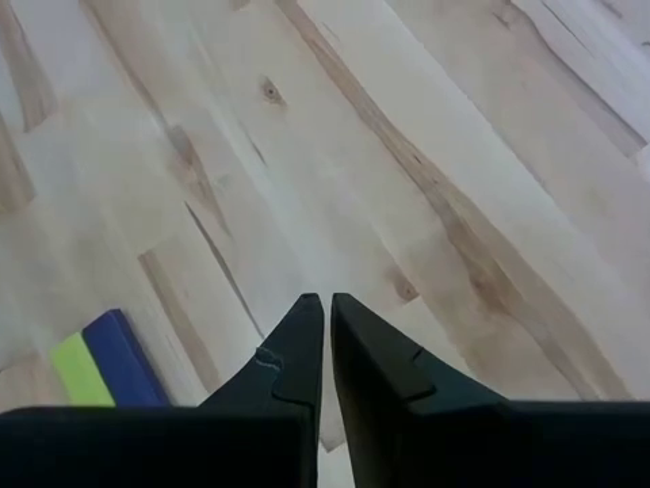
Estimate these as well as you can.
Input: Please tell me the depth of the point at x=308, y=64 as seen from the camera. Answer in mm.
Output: 281 mm.
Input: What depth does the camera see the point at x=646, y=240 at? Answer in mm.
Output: The camera is 238 mm from the point at x=646, y=240.
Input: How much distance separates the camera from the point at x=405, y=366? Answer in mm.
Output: Looks like 71 mm.
